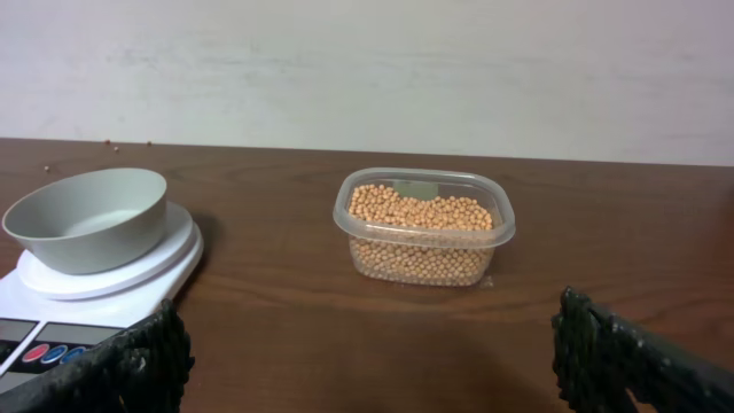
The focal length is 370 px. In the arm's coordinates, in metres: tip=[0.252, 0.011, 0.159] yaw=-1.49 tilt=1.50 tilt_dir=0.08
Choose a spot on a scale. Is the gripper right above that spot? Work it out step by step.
Scale: pixel (64, 310)
Spot straight below the gripper: below the picture
Offset right in the picture ~ -0.236 m
Offset up in the picture ~ 0.146 m
Picture right, in the arm's axes = (cos(yaw), sin(yaw)) = (cos(-1.49), sin(-1.49)) = (0.081, -0.997)
Picture up, in the arm's axes = (-sin(yaw), cos(yaw)) = (0.997, 0.081)
Move = offset right * picture right + offset up * picture up = -0.236 * (0.081, -0.997) + 0.146 * (0.997, 0.081) = (0.126, 0.247) m
Target = tip + move = (0.252, 0.011) + (0.126, 0.247) = (0.378, 0.258) m
Length of the move = sqrt(0.126**2 + 0.247**2) = 0.277 m
Lined up (within 0.02 m)? 0.277 >= 0.02, so no
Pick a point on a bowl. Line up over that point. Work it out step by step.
Bowl: pixel (106, 200)
Spot straight below the gripper: below the picture
Offset right in the picture ~ -0.256 m
Offset up in the picture ~ 0.251 m
Picture right, in the arm's axes = (cos(yaw), sin(yaw)) = (cos(-1.49), sin(-1.49)) = (0.081, -0.997)
Picture up, in the arm's axes = (-sin(yaw), cos(yaw)) = (0.997, 0.081)
Move = offset right * picture right + offset up * picture up = -0.256 * (0.081, -0.997) + 0.251 * (0.997, 0.081) = (0.230, 0.276) m
Target = tip + move = (0.252, 0.011) + (0.230, 0.276) = (0.482, 0.287) m
Length of the move = sqrt(0.230**2 + 0.276**2) = 0.359 m
Lined up to begin with (within 0.02 m)? 0.359 >= 0.02, so no
